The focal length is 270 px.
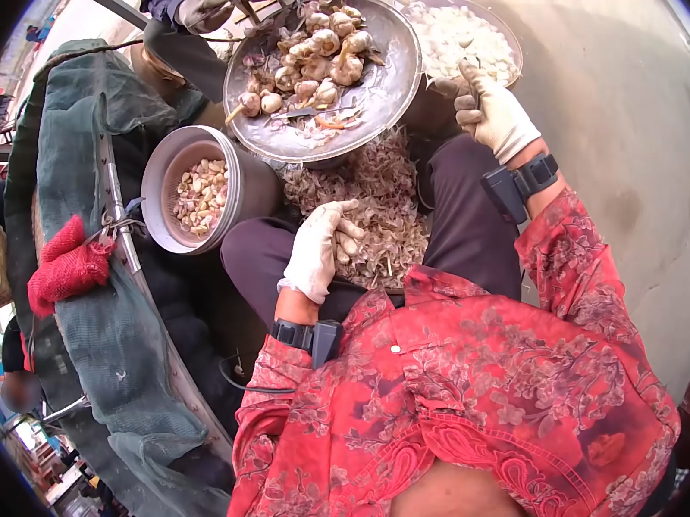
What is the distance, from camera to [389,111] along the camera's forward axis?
405 millimetres

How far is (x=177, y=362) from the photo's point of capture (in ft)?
1.362

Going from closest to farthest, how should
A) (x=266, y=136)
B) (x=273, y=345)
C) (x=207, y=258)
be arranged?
1. (x=273, y=345)
2. (x=266, y=136)
3. (x=207, y=258)

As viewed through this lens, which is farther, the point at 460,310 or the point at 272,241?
the point at 272,241

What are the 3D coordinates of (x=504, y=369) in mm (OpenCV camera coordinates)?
(149, 108, 201)

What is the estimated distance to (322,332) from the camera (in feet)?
1.104

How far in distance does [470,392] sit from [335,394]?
134mm

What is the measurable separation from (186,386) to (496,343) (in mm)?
531

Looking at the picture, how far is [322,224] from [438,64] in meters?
0.426

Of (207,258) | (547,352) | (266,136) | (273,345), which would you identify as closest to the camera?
(547,352)

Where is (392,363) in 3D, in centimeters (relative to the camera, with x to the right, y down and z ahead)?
(5.0, 11.2, 26.3)

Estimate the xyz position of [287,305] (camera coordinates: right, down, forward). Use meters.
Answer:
(-0.075, 0.062, 0.338)

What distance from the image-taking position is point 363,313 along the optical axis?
409mm

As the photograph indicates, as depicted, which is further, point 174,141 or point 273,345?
point 174,141

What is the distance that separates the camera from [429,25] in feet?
1.304

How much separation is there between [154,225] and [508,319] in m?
0.774

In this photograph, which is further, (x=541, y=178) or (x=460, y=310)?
(x=460, y=310)

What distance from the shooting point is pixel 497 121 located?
0.764 feet

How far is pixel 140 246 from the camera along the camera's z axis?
465 mm

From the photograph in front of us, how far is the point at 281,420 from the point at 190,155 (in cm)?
65.9

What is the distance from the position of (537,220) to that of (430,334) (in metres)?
0.183

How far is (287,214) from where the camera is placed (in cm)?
83.3

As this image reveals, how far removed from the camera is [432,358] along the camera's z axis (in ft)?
0.834
